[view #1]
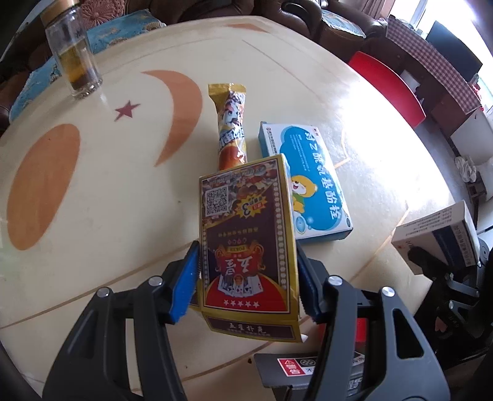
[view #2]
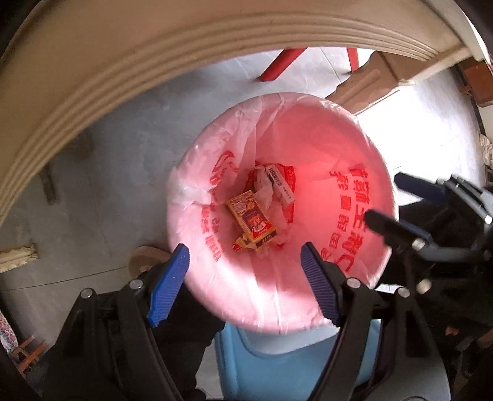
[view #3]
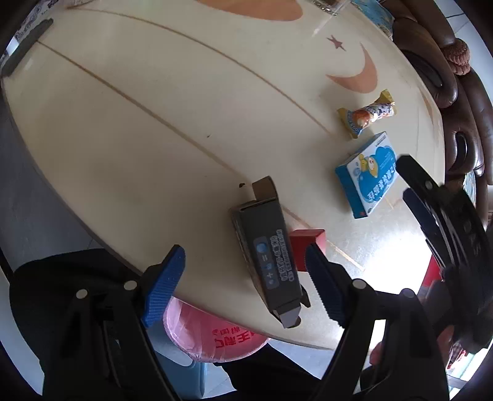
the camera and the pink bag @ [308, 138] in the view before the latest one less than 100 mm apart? nope
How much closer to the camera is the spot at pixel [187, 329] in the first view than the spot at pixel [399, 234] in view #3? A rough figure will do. 104 mm
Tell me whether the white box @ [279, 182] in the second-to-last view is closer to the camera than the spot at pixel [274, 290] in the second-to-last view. nope
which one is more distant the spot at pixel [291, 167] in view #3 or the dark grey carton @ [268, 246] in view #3 the spot at pixel [291, 167] in view #3
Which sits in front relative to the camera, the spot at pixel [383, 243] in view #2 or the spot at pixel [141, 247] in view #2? the spot at pixel [383, 243] in view #2
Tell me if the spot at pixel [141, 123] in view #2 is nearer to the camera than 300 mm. nope
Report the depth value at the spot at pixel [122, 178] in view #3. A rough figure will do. approximately 135 mm
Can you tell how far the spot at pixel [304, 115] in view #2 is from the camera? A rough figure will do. approximately 185 mm
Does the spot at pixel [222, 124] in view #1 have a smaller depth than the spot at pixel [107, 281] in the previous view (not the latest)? yep
